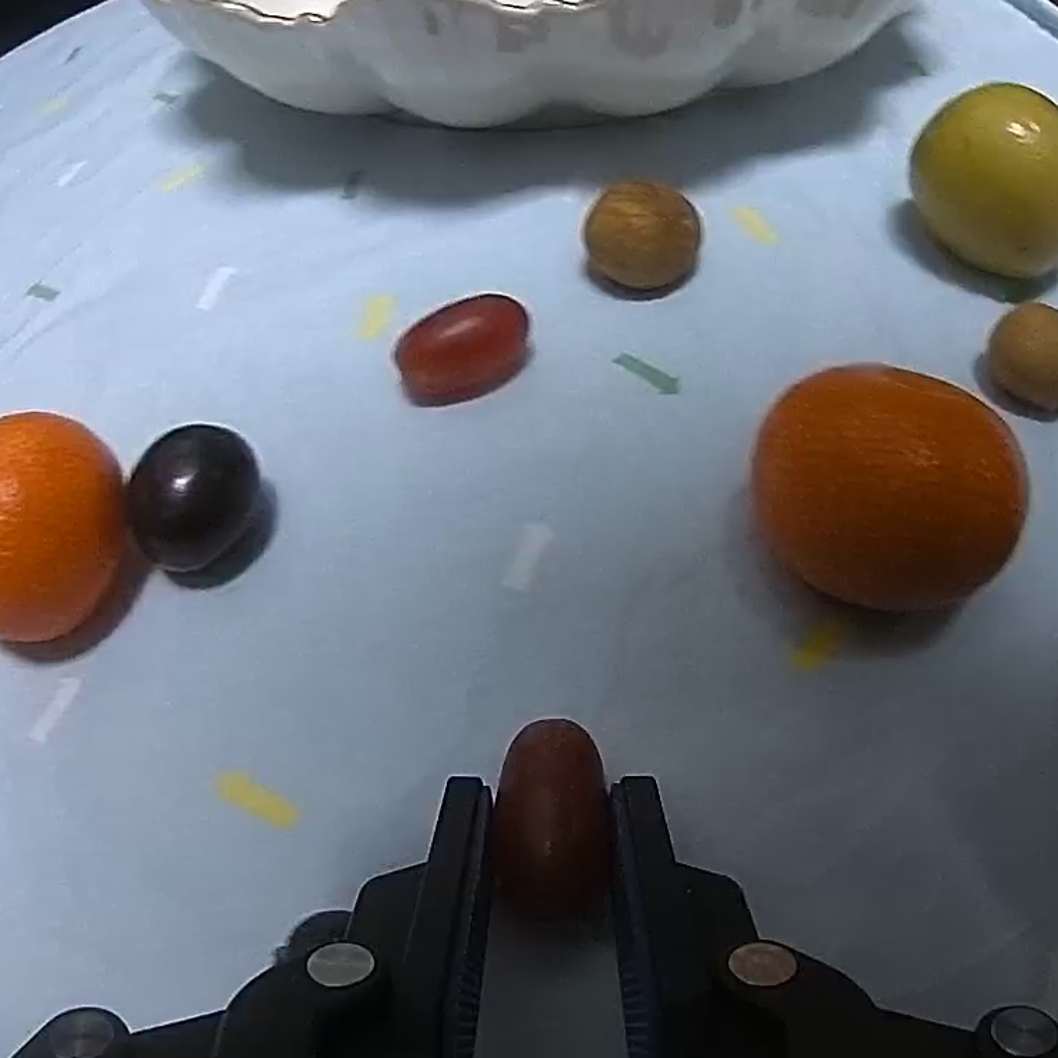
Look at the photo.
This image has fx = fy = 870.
Grasp planning: width of the red oval fruit at [461, 351] in cm? Answer: 2.8
Checking: how far is the red oval fruit at [461, 351] from my camera right now in cm? Answer: 16.7
